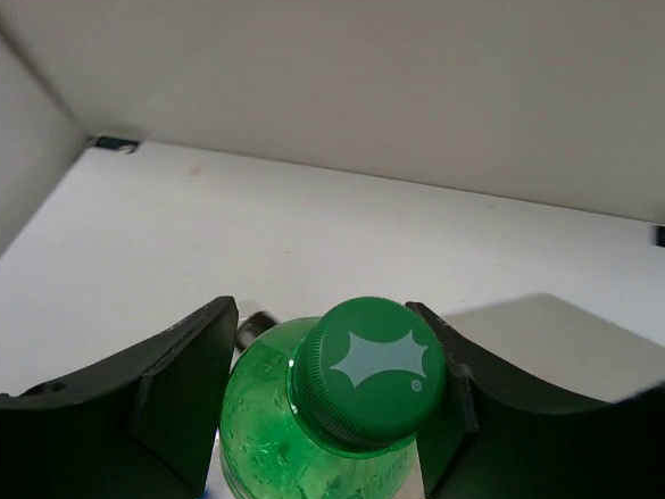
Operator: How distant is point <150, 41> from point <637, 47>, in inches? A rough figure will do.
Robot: Approx. 24 in
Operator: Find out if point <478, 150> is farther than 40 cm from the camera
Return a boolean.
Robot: True
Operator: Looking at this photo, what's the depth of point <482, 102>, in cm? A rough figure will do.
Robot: Approx. 53 cm
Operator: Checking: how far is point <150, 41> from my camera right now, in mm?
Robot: Approx. 659 mm
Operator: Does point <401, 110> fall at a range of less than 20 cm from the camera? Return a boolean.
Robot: False
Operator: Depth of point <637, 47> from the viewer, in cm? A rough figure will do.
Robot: Approx. 42 cm
